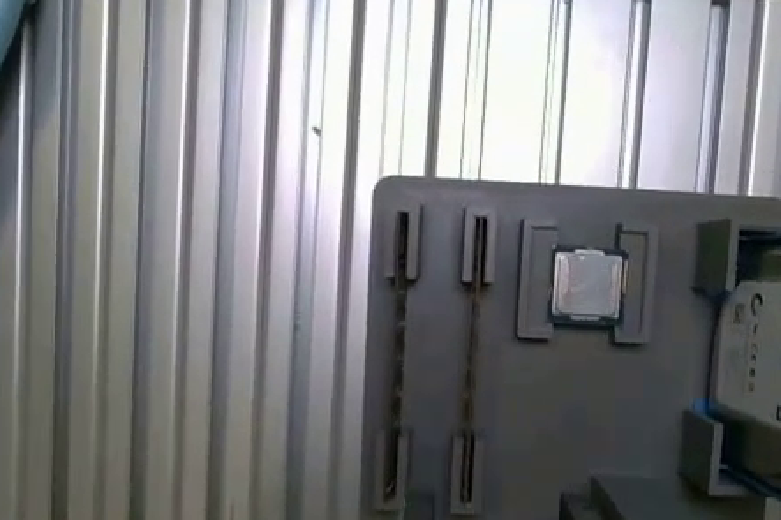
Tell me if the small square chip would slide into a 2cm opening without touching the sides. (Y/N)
N.

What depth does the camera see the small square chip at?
About 33.0cm from the camera.

